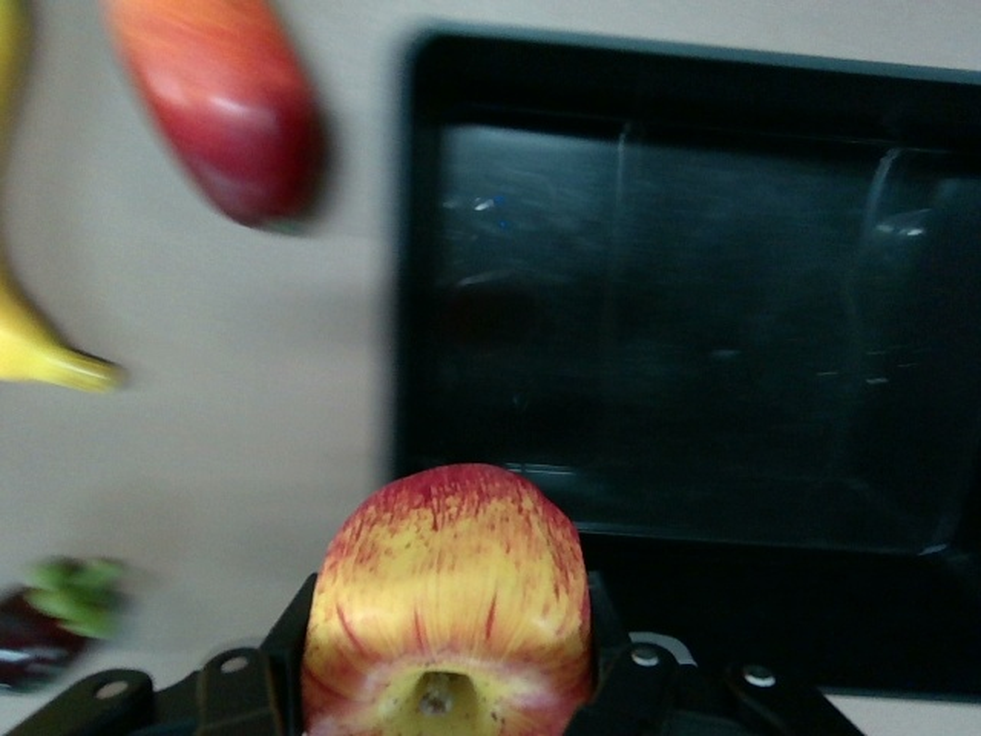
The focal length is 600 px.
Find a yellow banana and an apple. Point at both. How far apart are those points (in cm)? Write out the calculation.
Yellow banana: at (36, 353), depth ≈ 28.8 cm
Apple: at (448, 627), depth ≈ 12.1 cm
Offset in the image plane ≈ 22.4 cm
Depth offset = 28.8 − 12.1 = 16.7 cm
Total distance = √(offset in the image plane² + depth offset²) = √(22.4² + 16.7²) = 27.9 cm
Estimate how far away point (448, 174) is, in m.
0.281
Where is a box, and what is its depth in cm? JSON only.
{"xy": [690, 279], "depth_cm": 29.9}
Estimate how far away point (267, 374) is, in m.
0.315
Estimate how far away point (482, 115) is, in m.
0.273
